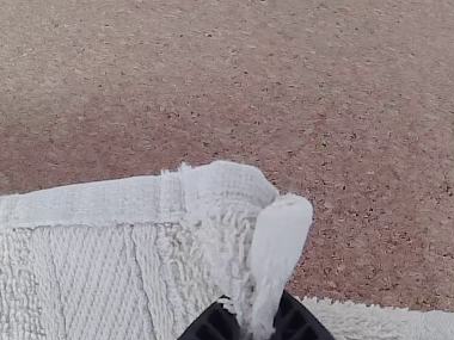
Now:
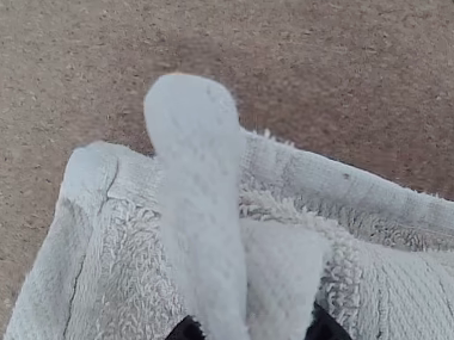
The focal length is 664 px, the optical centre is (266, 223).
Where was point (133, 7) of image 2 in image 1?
out of view
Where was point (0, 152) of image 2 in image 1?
out of view
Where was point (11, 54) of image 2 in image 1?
out of view
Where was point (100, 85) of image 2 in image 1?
out of view
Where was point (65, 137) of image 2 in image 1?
out of view
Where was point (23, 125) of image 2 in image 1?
out of view
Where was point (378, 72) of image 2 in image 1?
out of view
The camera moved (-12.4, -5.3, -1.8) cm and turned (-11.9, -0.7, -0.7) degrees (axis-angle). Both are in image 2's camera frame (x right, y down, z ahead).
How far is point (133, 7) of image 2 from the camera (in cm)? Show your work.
Same point in image 1: out of view, so can't triangulate
Depth by eye ≈ 18.8 cm
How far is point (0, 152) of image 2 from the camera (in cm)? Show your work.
Same point in image 1: out of view, so can't triangulate
Depth by eye ≈ 18.3 cm
